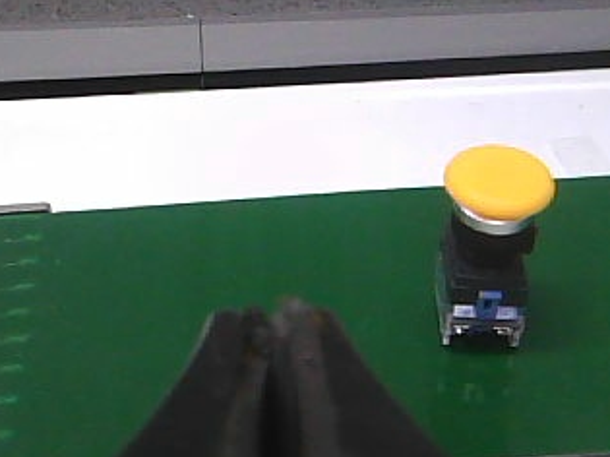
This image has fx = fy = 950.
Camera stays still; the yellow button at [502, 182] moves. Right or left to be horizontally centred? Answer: Left
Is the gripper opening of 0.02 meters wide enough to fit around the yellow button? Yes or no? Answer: No
